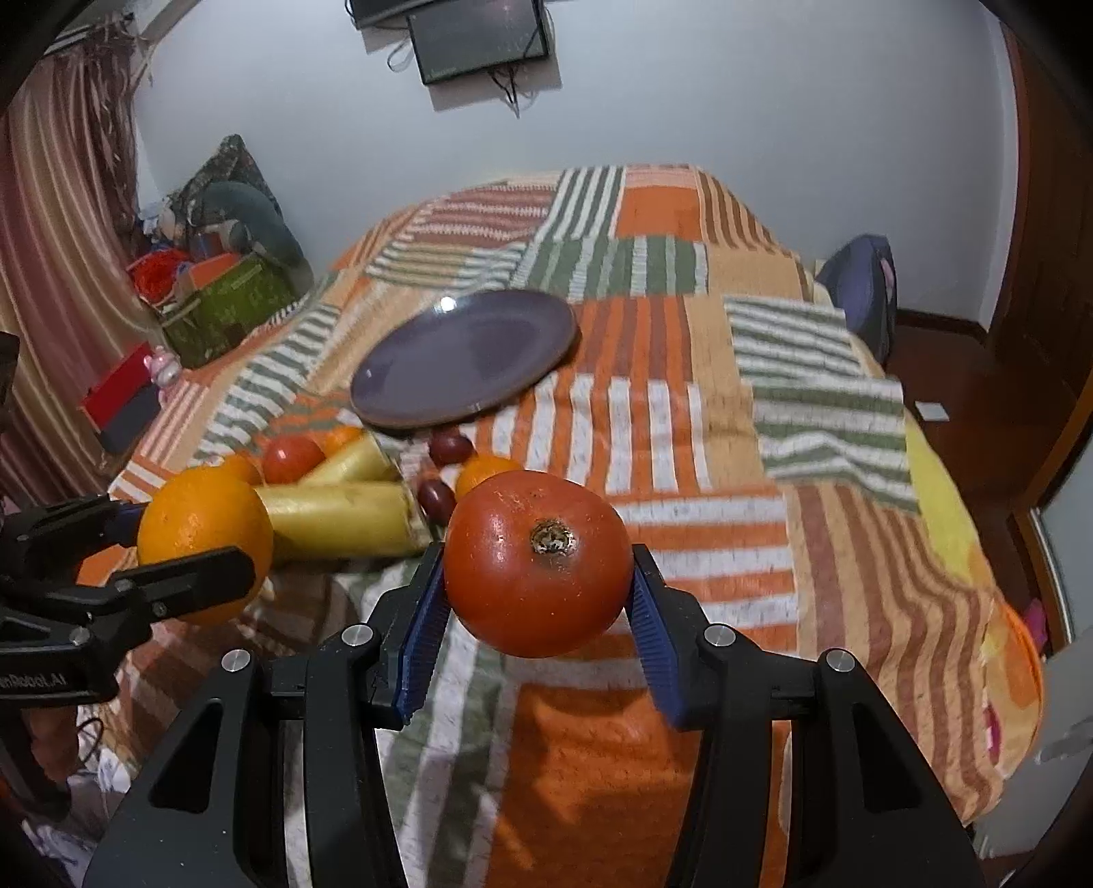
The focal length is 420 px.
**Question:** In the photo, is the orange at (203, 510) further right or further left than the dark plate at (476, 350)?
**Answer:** left

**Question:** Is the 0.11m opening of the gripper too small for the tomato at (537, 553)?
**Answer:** no

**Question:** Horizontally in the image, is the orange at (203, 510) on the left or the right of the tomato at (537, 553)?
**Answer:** left

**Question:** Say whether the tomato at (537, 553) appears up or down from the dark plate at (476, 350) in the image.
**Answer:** down

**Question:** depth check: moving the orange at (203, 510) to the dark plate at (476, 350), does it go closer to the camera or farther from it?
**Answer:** farther

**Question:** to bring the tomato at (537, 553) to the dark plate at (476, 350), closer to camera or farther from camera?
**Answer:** farther

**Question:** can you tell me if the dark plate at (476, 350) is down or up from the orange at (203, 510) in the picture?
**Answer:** up

